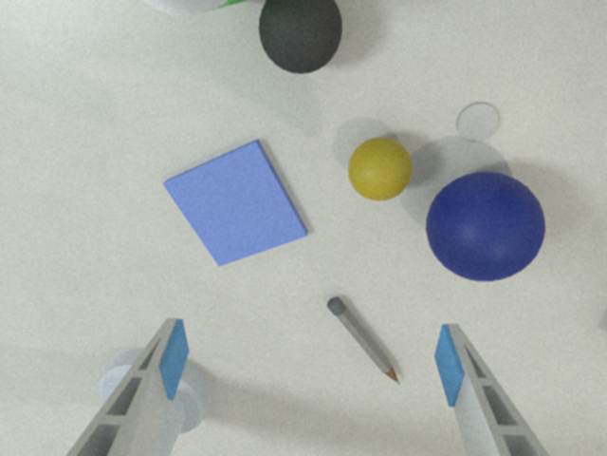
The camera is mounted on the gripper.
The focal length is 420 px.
> What's the distance from my viewpoint to the ball at [379, 168], in centimeters? Answer in a sentence.
The camera sees the ball at [379, 168] at a depth of 20.6 cm.
> Between the tile at [237, 204] and the coin at [477, 122], which is at greater depth? Answer in a sentence.
Seen from the camera, of the tile at [237, 204] and the coin at [477, 122] the further one is the tile.
> What depth does the camera see the pencil at [361, 336] at, in centimeters? Answer in a sentence.
Along the camera's viewing axis, the pencil at [361, 336] is 29.6 cm out.
